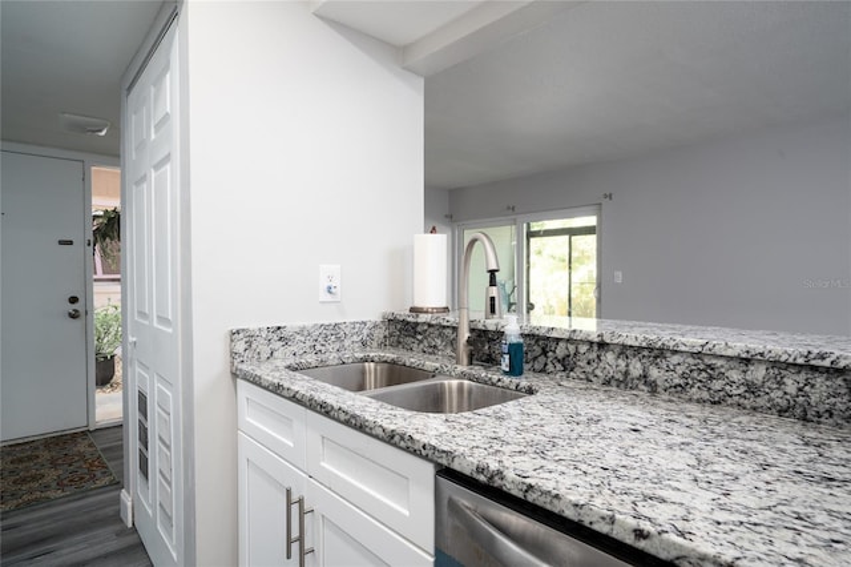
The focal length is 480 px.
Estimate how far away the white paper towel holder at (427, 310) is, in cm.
178.8
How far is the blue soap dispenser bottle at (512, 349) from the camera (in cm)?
130.4
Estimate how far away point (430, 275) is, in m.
1.790
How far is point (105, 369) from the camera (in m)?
4.969
